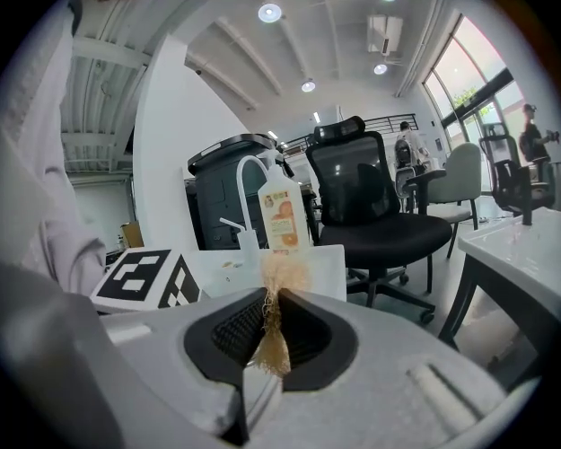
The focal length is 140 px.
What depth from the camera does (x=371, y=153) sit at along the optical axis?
2.308 ft

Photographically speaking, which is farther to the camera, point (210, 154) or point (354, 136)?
point (354, 136)

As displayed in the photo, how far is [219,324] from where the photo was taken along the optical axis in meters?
0.052

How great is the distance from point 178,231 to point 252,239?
0.499m

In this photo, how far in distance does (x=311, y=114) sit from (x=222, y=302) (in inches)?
261.65

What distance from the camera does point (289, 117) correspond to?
4858mm

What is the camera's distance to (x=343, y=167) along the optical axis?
0.787 meters

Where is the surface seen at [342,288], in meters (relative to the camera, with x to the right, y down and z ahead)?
(0.105, 0.109, 0.207)

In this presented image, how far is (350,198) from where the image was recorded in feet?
2.517

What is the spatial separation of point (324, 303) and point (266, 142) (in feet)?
2.467

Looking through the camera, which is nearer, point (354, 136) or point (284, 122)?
point (354, 136)

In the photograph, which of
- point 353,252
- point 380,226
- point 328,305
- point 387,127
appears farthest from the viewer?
point 387,127

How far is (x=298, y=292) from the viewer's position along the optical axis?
0.325 feet

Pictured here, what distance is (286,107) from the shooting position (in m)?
4.592

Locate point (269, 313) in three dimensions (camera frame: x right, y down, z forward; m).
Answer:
(-0.008, 0.073, 0.099)

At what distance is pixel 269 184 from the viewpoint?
31.4 centimetres

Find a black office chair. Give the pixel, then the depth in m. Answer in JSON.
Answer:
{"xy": [376, 210], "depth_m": 0.699}

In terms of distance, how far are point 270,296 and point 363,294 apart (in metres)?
0.804
